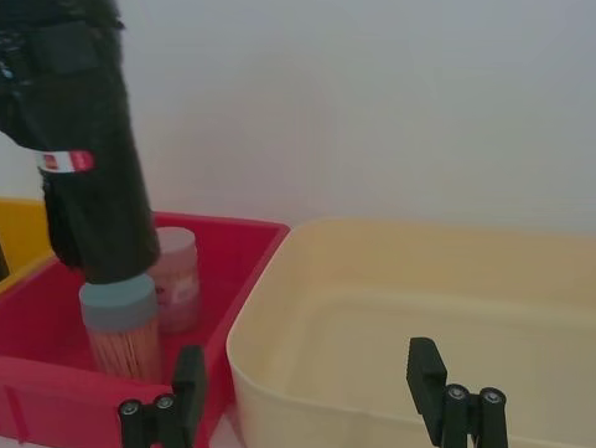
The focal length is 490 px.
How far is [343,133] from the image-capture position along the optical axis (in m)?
0.473

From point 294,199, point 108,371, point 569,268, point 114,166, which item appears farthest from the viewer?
point 294,199

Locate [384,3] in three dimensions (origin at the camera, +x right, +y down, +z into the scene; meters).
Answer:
(0.072, -0.184, 0.416)

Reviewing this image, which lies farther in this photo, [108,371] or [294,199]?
[294,199]

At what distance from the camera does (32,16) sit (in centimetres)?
20.6

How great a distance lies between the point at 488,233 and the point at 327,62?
0.689ft

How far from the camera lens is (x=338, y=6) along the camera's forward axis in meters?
0.427

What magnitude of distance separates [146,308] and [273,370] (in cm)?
11.1

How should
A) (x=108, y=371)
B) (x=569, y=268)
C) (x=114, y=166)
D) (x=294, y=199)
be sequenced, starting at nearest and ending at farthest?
(x=114, y=166) → (x=108, y=371) → (x=569, y=268) → (x=294, y=199)

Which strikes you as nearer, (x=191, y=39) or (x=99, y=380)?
(x=99, y=380)

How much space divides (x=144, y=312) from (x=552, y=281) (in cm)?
33.9

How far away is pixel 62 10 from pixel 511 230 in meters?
0.370

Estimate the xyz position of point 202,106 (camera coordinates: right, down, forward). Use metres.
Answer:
(-0.098, -0.121, 0.503)

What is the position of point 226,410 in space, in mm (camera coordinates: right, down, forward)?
(-50, 130, 333)

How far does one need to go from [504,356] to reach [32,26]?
380mm

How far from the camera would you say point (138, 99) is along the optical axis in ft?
1.703

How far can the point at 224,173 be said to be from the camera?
20.74 inches

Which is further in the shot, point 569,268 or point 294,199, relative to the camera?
point 294,199

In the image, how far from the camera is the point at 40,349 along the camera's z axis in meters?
0.375

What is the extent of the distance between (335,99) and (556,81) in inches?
7.29

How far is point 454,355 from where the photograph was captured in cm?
38.9

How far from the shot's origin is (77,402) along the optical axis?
0.282 meters

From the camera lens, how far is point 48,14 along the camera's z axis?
208 mm
